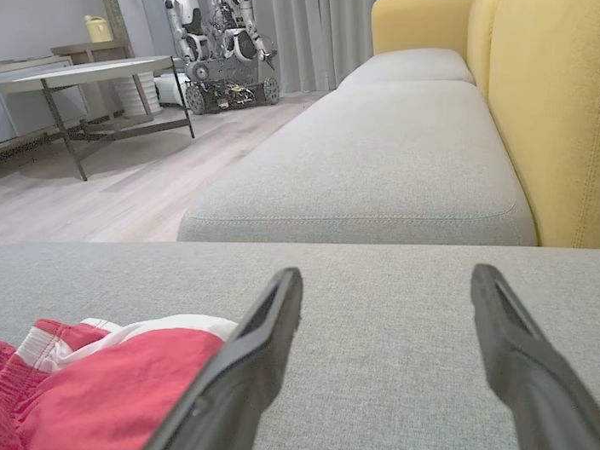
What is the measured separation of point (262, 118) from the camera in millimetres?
2968

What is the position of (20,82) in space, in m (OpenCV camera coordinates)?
(-1.202, -0.620, 2.081)

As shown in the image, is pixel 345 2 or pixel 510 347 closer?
pixel 510 347

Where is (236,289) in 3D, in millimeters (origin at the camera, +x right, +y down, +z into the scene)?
(-55, 57, 387)

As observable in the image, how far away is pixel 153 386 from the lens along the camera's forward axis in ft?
0.789

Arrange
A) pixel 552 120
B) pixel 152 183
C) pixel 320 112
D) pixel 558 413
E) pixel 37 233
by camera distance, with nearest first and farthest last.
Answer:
pixel 558 413
pixel 552 120
pixel 320 112
pixel 37 233
pixel 152 183

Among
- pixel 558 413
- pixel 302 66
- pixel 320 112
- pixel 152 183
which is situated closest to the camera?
pixel 558 413

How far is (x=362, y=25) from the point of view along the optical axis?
3.473 meters

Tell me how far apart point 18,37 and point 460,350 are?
3.350 m

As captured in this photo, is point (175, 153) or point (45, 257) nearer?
point (45, 257)

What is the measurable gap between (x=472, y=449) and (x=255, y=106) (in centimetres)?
340.3

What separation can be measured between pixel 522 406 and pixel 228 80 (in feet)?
11.640

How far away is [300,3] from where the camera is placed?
3.546 m

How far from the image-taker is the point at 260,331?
8.7 cm

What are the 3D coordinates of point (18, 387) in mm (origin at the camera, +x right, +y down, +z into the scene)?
(-158, 92, 261)

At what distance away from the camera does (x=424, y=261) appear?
0.390 meters

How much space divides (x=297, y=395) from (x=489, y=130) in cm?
78.4

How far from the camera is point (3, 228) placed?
1.756 meters

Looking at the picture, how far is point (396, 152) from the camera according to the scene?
2.367 ft

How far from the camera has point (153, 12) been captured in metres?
3.875

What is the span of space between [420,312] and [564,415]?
0.843ft

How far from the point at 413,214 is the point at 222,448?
0.535 m

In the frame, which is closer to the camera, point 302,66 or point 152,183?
point 152,183
